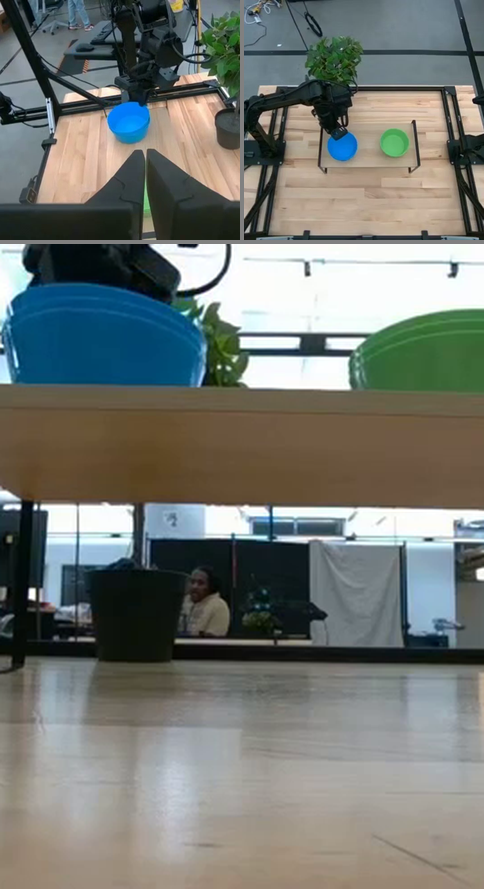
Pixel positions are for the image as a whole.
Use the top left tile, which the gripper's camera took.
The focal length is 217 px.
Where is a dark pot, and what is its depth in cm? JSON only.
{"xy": [234, 128], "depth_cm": 67.6}
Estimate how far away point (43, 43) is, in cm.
396.5
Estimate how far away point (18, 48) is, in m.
4.042
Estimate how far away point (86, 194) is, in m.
0.676
